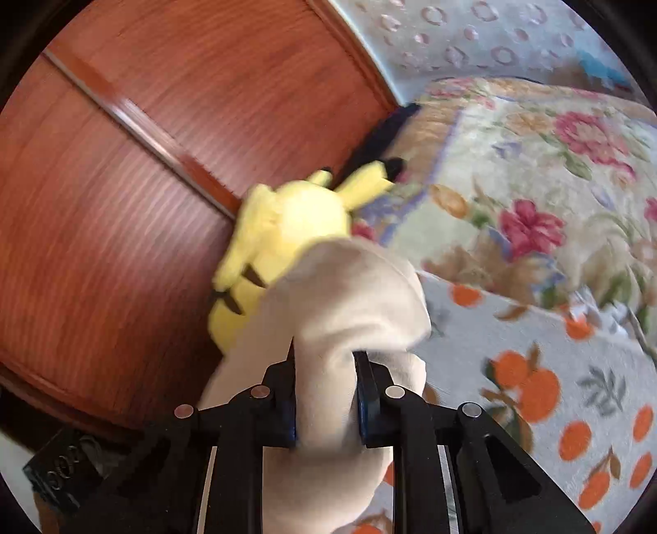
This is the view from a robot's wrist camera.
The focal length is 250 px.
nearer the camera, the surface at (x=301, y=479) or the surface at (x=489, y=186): the surface at (x=301, y=479)
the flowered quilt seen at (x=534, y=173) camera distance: 31.1 centimetres
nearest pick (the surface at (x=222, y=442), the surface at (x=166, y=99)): the surface at (x=222, y=442)
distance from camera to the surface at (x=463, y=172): 39.8 centimetres
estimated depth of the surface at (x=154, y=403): 50.9 centimetres
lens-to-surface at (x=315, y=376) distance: 8.5 centimetres
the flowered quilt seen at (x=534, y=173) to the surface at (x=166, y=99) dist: 76.8 centimetres
